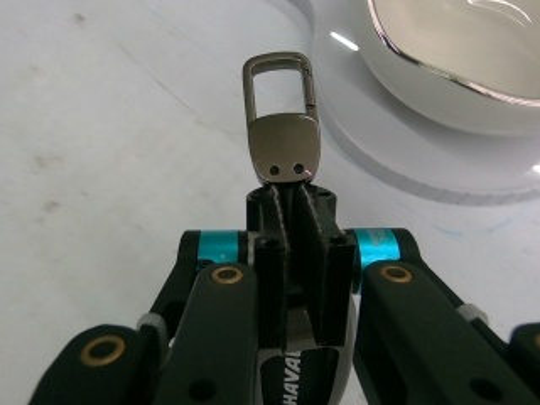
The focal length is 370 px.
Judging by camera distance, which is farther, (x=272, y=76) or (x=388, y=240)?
(x=272, y=76)

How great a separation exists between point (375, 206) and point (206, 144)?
102mm

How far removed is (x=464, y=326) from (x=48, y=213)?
0.718 ft

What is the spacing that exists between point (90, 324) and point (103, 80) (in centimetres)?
15.4

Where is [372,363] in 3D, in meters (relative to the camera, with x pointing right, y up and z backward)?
(0.020, -0.031, -0.072)

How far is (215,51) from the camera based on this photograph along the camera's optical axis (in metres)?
0.237

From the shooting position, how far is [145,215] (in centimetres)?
20.3

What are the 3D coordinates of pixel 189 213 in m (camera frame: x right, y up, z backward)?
(-0.045, -0.006, -0.203)

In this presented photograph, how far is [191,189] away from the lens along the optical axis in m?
0.207

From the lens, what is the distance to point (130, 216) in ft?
0.668

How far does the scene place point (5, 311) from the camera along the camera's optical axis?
7.43 inches

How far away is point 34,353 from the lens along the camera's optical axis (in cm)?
18.1

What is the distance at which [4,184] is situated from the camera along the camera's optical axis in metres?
0.215

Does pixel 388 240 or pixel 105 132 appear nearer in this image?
pixel 388 240

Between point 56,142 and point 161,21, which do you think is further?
point 161,21

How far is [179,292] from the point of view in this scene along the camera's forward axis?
0.256ft

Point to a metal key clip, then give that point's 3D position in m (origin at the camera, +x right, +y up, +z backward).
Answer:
(282,134), at (0.004, 0.023, -0.124)

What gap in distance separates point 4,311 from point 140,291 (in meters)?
0.076
